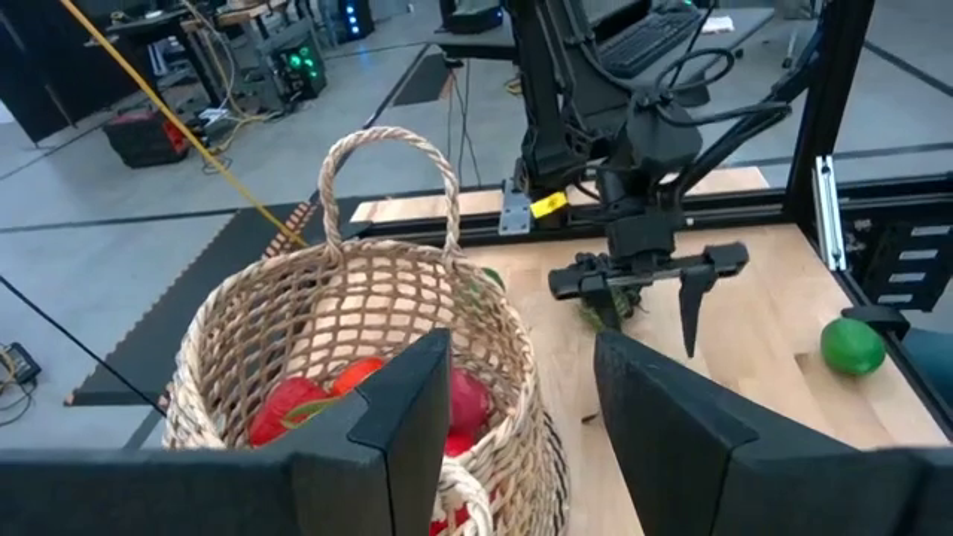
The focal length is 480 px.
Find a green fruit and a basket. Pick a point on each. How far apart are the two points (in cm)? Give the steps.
Green fruit: pixel (852, 343), depth ≈ 48.0 cm
Basket: pixel (332, 304), depth ≈ 53.0 cm
Offset in the image plane ≈ 53.8 cm
Depth offset = 53.0 - 48.0 = 5.0 cm
Total distance = √(offset in the image plane² + depth offset²) = √(53.8² + 5.0²) = 54.0 cm
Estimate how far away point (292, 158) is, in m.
3.641
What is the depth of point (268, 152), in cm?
380.3
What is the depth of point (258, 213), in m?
3.008
